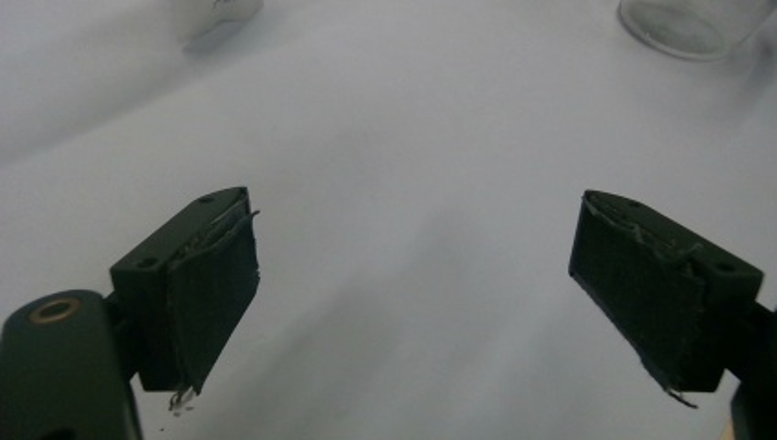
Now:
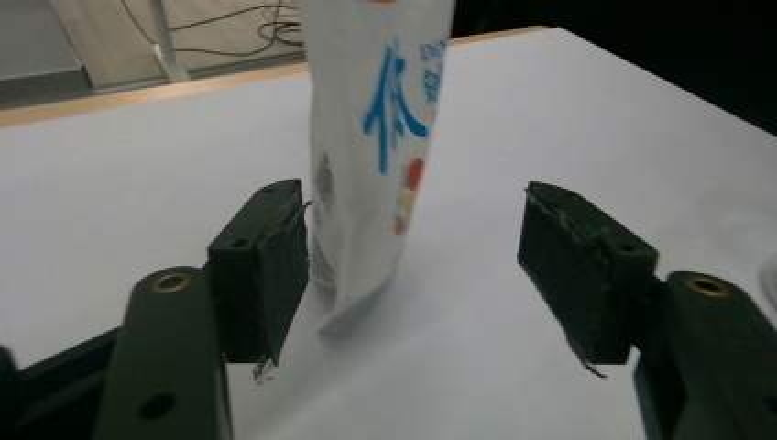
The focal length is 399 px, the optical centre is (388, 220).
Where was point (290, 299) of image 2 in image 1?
on the gripper
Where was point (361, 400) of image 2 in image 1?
[221, 90]
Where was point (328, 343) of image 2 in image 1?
[192, 57]
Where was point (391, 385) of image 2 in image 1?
[250, 81]
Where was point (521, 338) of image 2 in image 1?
[379, 50]
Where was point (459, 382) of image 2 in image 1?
[314, 77]
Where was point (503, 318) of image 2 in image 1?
[363, 37]
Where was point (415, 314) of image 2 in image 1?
[277, 36]
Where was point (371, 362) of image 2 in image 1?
[232, 67]
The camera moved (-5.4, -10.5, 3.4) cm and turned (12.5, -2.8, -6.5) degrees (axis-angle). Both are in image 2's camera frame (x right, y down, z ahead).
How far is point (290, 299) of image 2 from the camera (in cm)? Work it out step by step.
Match in image 1: it moves with the camera, so can't triangulate
Estimated depth ~ 9.2 cm
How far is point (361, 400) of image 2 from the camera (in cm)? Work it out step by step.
Match in image 1: (221, 90)
Lens distortion: small
Without the rotation = (221, 90) rotated by (-12.5, 2.8, 6.5) degrees = (261, 167)
Parallax in y = 167 - 400 = -233 px
Pixels from centre = 167 - 220 = -53 px
Depth = (focal length * move down - pixels from centre * move ahead) / parallax = (399 * (-10.5) - (-53) * 3.4) / (-233) = (-4189.5 - (-180.2)) / (-233) = -4009.3 / (-233) = 17.2 cm
